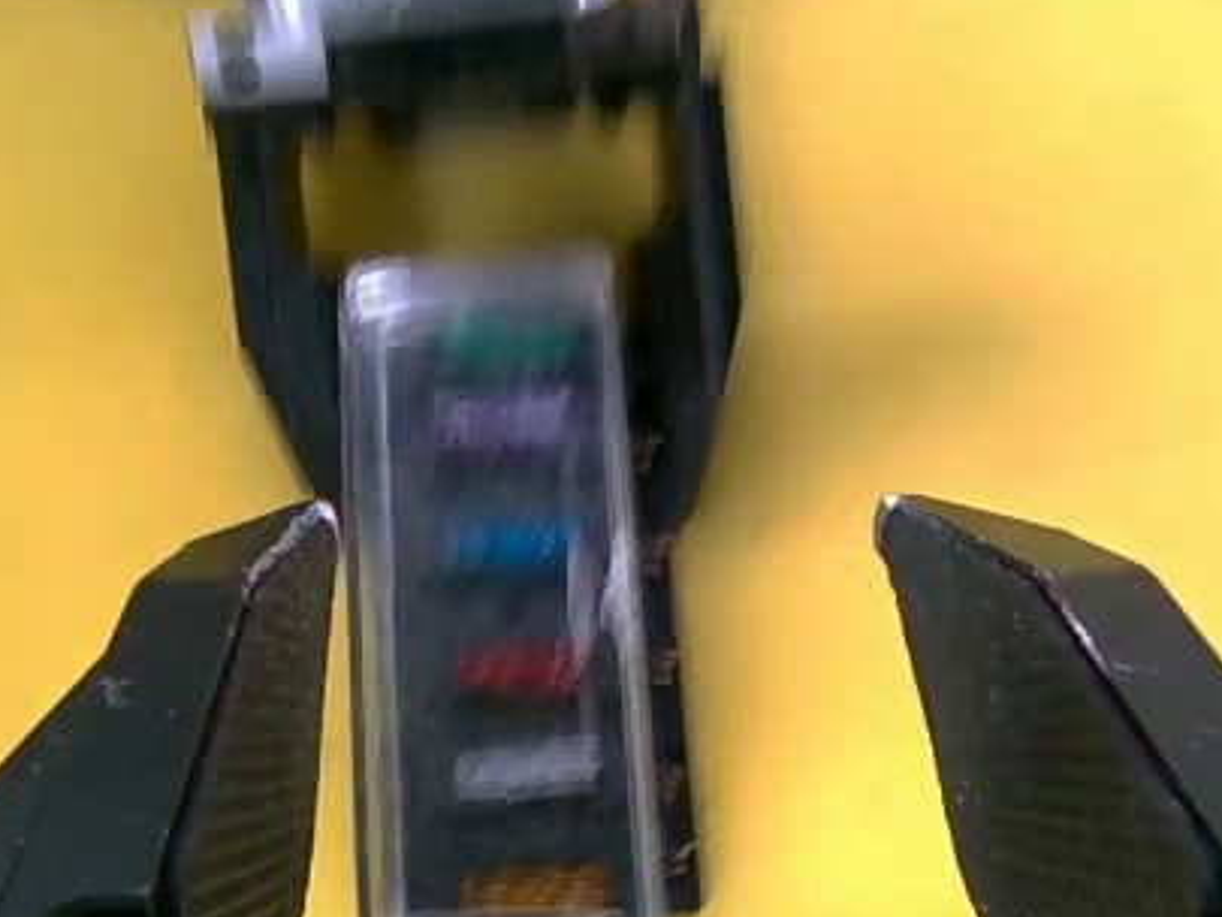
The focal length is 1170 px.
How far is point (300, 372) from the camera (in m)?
0.180
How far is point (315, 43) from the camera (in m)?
0.169
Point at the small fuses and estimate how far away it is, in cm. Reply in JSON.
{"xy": [514, 595], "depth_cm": 15.5}
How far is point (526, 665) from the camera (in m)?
0.153
